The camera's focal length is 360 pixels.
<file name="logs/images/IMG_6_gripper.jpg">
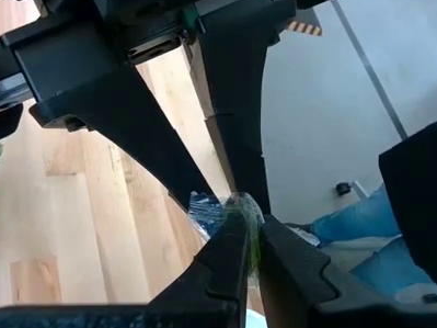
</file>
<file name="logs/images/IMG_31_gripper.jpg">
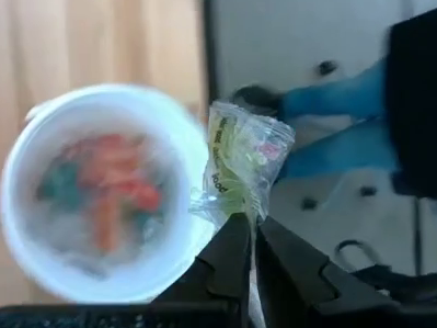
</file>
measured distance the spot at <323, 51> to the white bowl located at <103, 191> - 1501mm
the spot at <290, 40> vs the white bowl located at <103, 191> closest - the white bowl located at <103, 191>
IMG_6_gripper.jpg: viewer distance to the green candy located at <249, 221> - 99mm
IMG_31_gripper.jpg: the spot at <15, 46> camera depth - 311mm
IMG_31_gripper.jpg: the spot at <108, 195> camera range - 292mm
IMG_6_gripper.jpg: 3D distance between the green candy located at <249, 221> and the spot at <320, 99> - 1969mm
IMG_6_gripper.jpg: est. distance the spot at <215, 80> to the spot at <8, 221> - 362mm
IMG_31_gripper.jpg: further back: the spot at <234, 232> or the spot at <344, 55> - the spot at <344, 55>
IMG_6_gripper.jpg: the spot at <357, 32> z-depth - 2408mm
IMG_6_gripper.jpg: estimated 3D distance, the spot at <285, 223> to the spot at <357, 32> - 1609mm
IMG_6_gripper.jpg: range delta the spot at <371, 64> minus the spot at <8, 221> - 1917mm
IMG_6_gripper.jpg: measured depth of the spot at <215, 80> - 100mm
